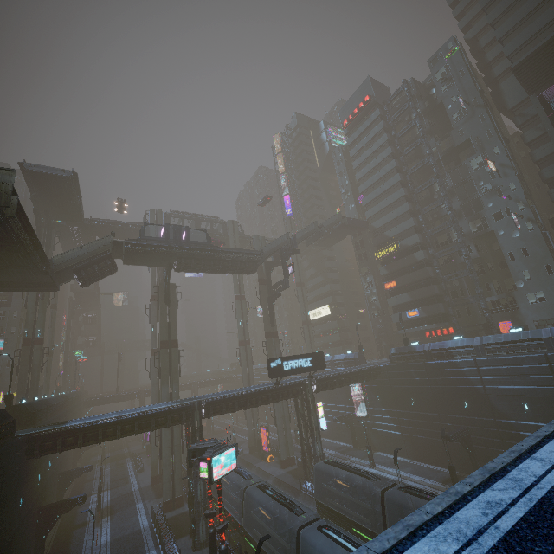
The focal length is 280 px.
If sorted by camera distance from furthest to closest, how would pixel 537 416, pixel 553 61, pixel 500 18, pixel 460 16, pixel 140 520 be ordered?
pixel 460 16, pixel 500 18, pixel 553 61, pixel 140 520, pixel 537 416

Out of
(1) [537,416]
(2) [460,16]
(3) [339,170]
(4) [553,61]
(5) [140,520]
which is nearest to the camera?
(1) [537,416]

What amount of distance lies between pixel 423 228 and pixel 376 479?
38.5 metres

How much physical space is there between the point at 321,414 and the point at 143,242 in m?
30.1

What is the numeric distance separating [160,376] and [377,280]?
42811 millimetres

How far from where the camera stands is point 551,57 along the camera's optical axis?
106 feet

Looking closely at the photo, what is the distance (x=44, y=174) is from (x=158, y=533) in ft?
139

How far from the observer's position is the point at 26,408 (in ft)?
82.4

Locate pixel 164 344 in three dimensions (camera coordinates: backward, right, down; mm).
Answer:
(-36531, -14784, 8962)

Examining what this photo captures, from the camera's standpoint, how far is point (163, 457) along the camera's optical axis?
32781 millimetres

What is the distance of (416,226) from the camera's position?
4744cm

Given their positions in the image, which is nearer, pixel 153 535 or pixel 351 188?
pixel 153 535

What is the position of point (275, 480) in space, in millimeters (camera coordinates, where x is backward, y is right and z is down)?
(-36469, -171, 26839)

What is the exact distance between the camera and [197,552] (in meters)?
23.7

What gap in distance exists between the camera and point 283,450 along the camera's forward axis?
39625 millimetres

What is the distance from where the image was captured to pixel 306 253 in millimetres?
73625

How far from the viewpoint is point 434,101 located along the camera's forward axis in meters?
47.5

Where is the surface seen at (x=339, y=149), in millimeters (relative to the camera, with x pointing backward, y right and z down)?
(-65438, 14826, -30163)

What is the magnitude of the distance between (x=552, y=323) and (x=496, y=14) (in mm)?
40378

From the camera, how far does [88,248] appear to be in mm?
30875

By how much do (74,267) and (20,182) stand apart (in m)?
49.6

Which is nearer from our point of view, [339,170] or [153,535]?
[153,535]

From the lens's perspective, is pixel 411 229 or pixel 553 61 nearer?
pixel 553 61
